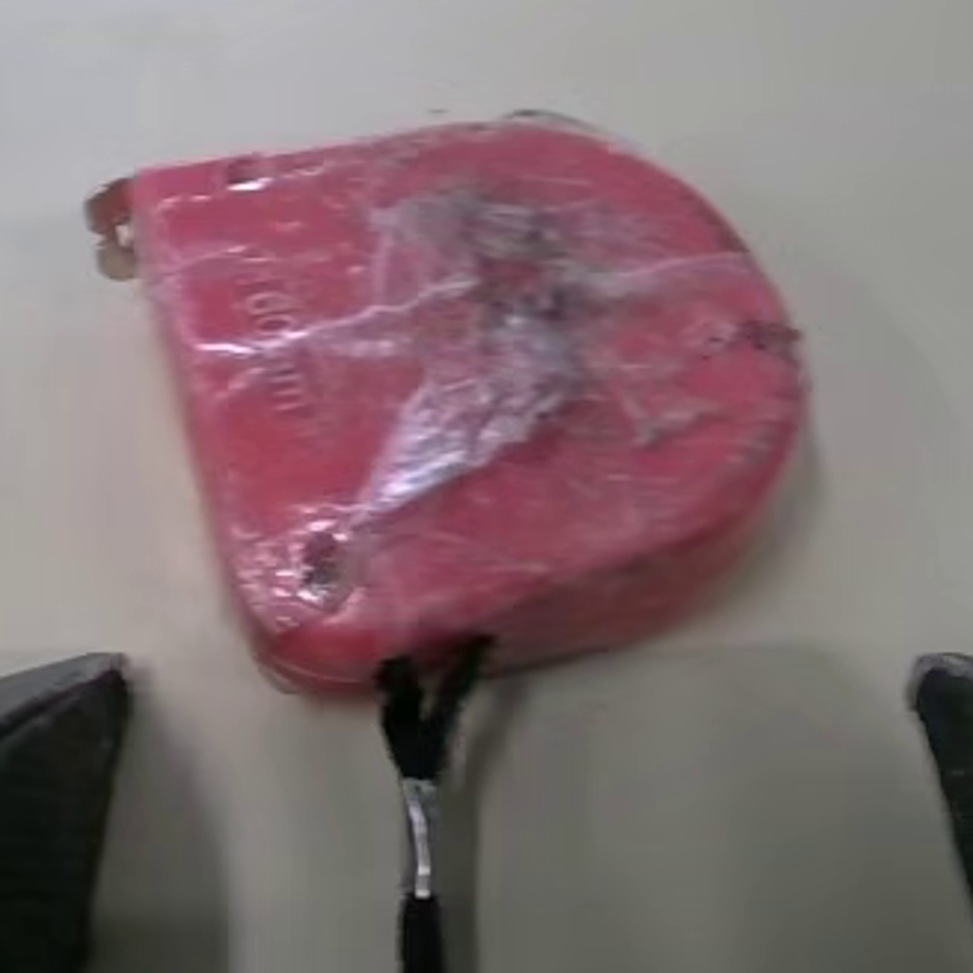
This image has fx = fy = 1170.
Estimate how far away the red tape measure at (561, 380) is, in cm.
10.9
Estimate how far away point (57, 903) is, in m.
0.085
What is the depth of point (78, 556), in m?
0.108
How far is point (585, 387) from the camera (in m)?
0.104
